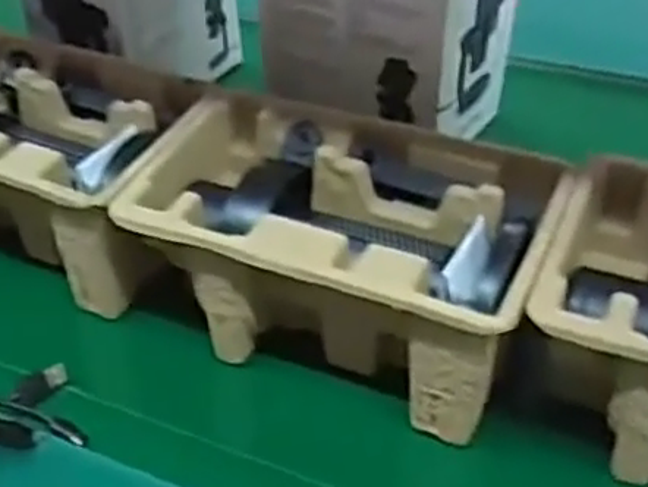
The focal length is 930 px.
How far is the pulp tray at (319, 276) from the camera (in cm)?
54.7
